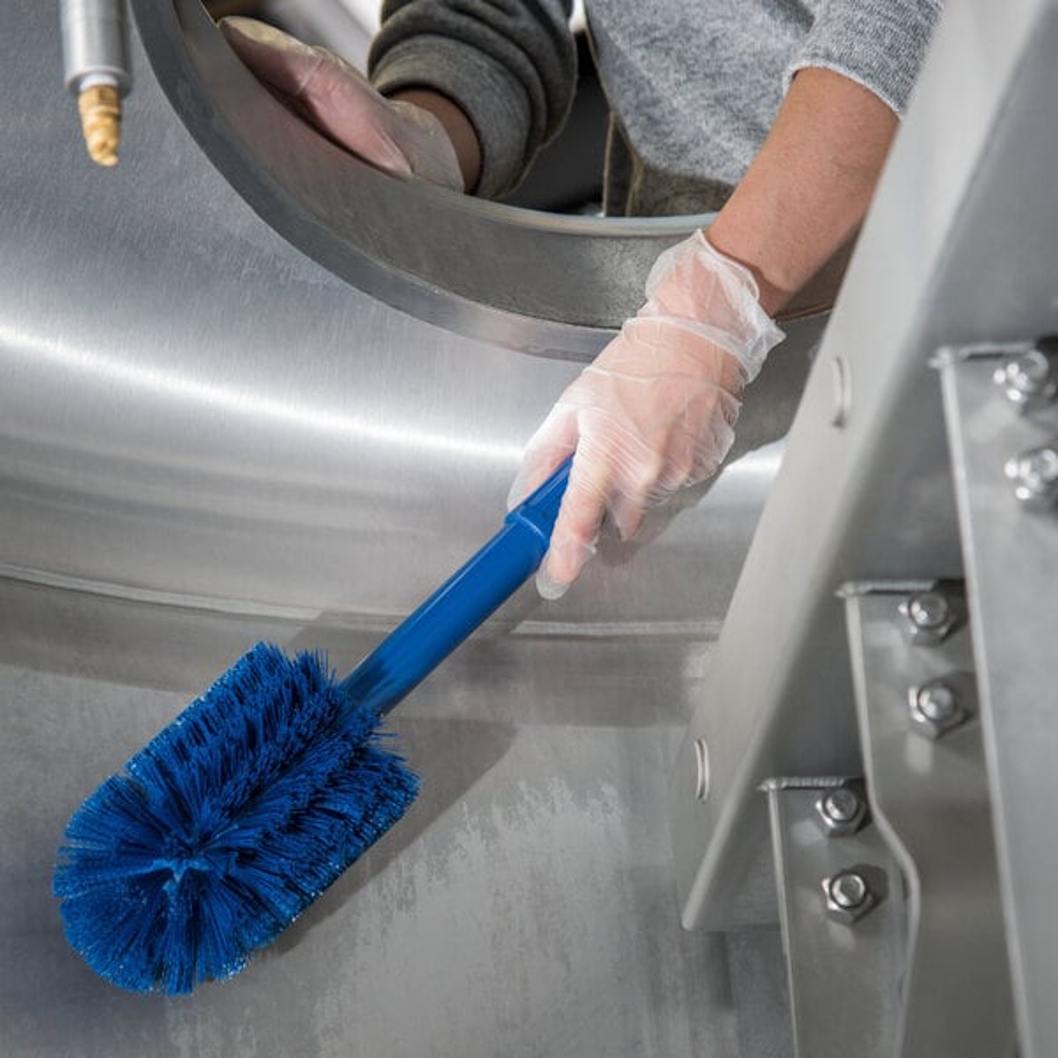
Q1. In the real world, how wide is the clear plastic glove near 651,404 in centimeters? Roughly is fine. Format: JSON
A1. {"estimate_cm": 9}

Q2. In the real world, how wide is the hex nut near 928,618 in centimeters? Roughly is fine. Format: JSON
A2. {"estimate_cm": 2}

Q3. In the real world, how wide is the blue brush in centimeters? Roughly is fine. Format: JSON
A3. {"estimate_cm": 11}

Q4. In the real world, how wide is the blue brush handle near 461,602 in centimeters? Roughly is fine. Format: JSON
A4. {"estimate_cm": 3}

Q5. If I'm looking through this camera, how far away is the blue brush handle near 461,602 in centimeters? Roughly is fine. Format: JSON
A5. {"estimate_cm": 108}

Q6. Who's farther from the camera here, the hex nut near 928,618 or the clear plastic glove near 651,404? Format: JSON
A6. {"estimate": "clear plastic glove"}

